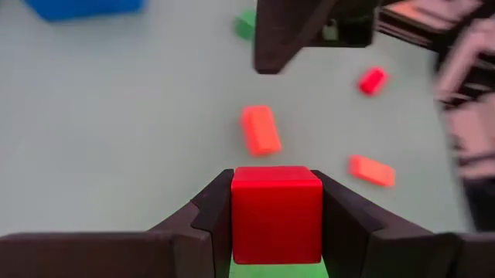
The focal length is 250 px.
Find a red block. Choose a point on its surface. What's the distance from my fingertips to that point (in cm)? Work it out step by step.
Where the fingertips would meet: at (272, 185), depth ~ 11.0 cm
Red block: at (277, 192), depth ~ 8.3 cm
Forward = object depth - fingertip depth = 8.3 - 11.0 = -2.7 cm
Right of the fingertips ~ -0.1 cm
Down from the fingertips ~ -0.2 cm
Straight-line distance = sqrt(forward**2 + right**2 + down**2) = sqrt((-2.7)**2 + (-0.1)**2 + (-0.2)**2) = 2.7 cm
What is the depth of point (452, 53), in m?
0.504
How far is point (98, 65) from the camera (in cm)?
31.4
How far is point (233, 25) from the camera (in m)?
0.401
